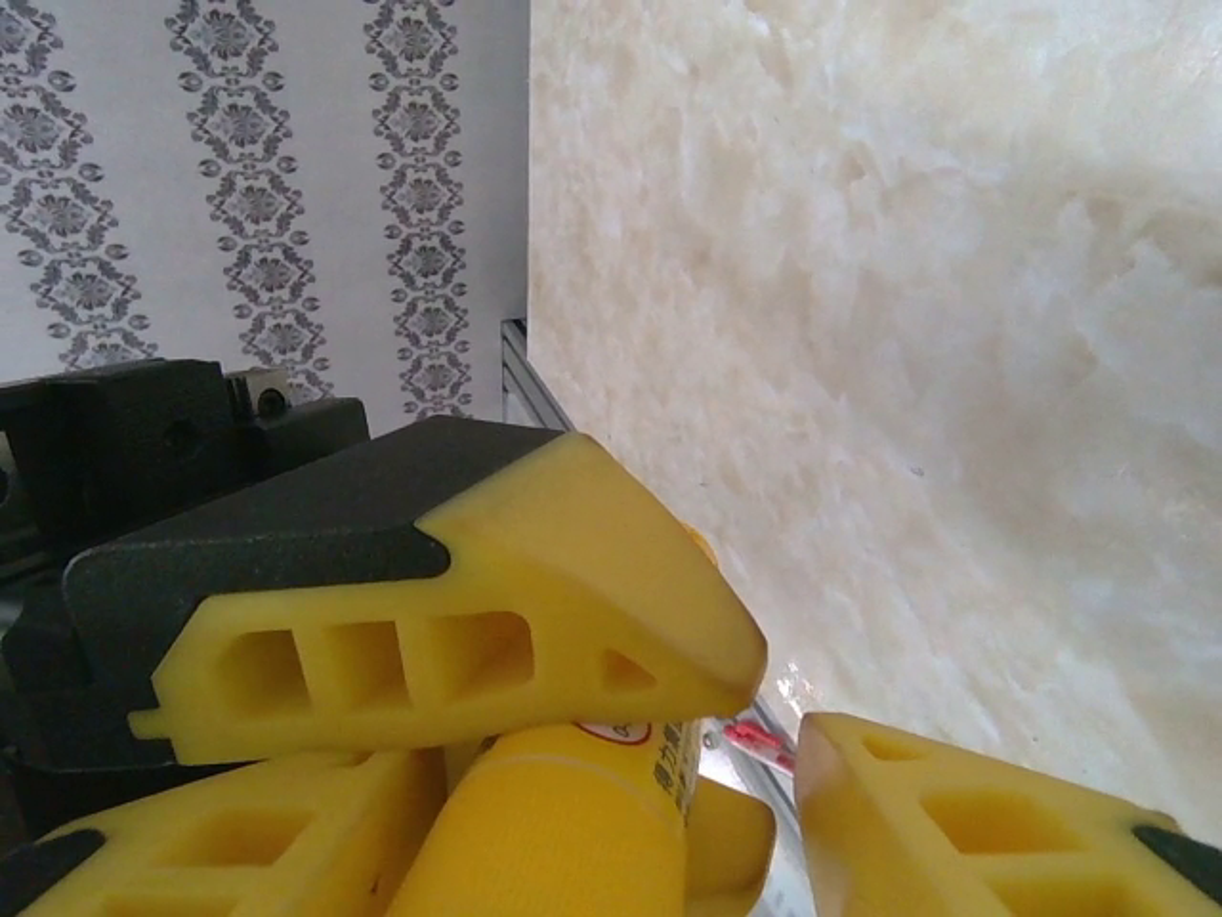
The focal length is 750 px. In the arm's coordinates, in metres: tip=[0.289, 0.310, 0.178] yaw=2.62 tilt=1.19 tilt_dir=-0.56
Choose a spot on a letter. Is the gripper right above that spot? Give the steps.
Letter: at (747, 738)
Going straight down, the gripper lands at: (681, 730)
Error right in the image ≈ -0.198 m (as if seen from straight overhead; perspective puts the point's pixel right of the landing spot)
Error up in the image ≈ -0.230 m
Image right, in the arm's axes = (cos(yaw), sin(yaw)) = (cos(2.62), sin(2.62)) = (-0.867, 0.498)
Image up, in the arm's axes = (-sin(yaw), cos(yaw)) = (-0.498, -0.867)
Move = error right × image right + error up × image up = -0.198 × (-0.867, 0.498) + (-0.230) × (-0.498, -0.867) = (0.286, 0.101) m
New position = tip + move = (0.289, 0.310) + (0.286, 0.101) = (0.575, 0.411) m
Length of the move = √(0.286² + 0.101²) = 0.303 m
Lined up (within 0.02 m)? 0.303 ≥ 0.02, so no
